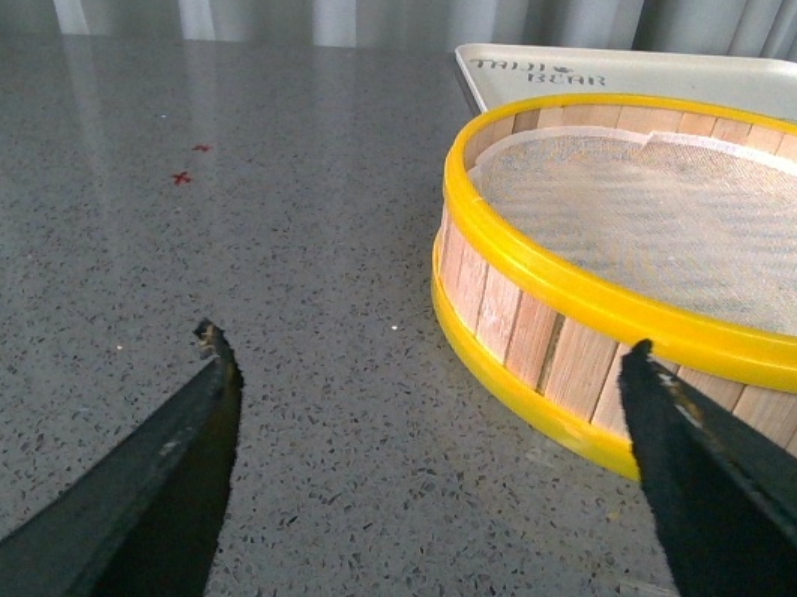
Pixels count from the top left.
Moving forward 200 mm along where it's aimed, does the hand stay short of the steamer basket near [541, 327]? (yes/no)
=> no
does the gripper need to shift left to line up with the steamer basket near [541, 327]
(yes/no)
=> no
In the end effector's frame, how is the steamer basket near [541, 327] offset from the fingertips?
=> 48 mm right, 56 mm down, 84 mm forward
